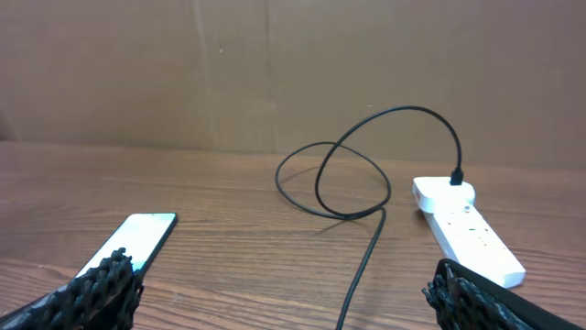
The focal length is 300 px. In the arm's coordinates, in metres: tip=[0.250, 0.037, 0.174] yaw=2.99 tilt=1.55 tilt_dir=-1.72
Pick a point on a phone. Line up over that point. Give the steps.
Phone: at (143, 232)
Where the gripper would land: below the picture
Offset right in the picture: about -0.209 m
Offset up in the picture: about 0.252 m
Picture right, in the arm's axes = (cos(yaw), sin(yaw)) = (cos(2.99), sin(2.99)) = (-0.989, 0.151)
Picture up, in the arm's axes = (-sin(yaw), cos(yaw)) = (-0.151, -0.989)
Move = offset right * picture right + offset up * picture up = -0.209 * (-0.989, 0.151) + 0.252 * (-0.151, -0.989) = (0.169, -0.281) m
Goal = tip + move = (0.250, 0.037) + (0.169, -0.281) = (0.419, -0.244) m
Length of the move = sqrt(0.169^2 + (-0.281)^2) = 0.328 m
Lined up to begin with (within 0.02 m)? 0.328 >= 0.02, so no
